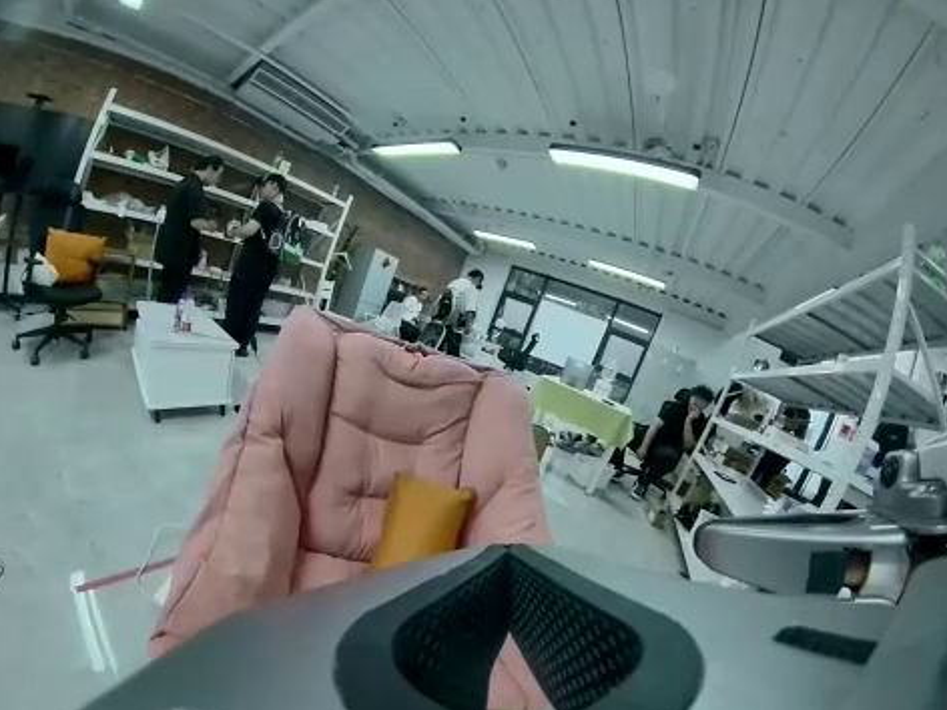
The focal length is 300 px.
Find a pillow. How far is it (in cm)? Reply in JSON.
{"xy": [426, 516], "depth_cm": 57.1}
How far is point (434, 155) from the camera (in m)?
3.21
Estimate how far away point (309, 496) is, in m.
0.54
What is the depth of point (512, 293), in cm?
520.9
